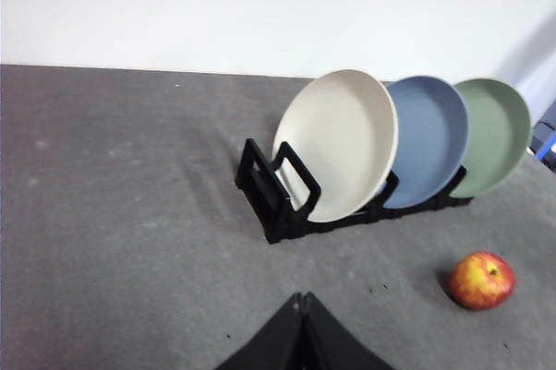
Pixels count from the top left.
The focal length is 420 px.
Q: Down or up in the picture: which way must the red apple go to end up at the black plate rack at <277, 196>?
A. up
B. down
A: A
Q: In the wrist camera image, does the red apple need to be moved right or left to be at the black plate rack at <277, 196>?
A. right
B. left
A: B
